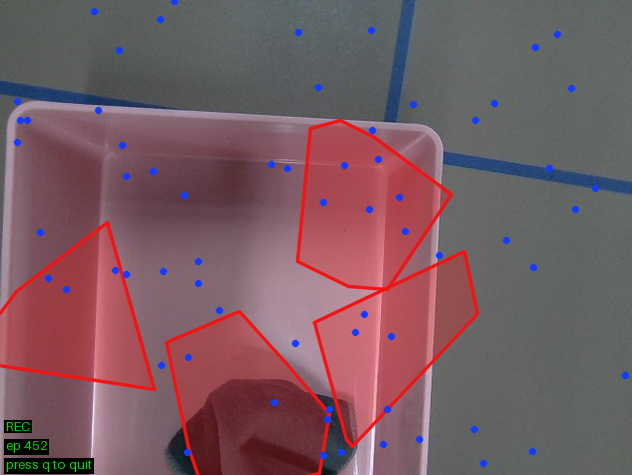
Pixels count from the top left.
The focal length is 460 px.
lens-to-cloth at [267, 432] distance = 31.2cm
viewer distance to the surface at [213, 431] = 33.0cm
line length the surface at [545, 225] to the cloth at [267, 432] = 27.0cm
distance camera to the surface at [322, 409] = 34.8cm
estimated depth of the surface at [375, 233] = 36.4cm
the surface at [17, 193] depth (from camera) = 26.1cm
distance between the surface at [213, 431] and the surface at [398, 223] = 20.1cm
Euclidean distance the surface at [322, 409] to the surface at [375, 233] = 14.2cm
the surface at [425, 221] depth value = 28.3cm
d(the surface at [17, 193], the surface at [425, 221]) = 24.0cm
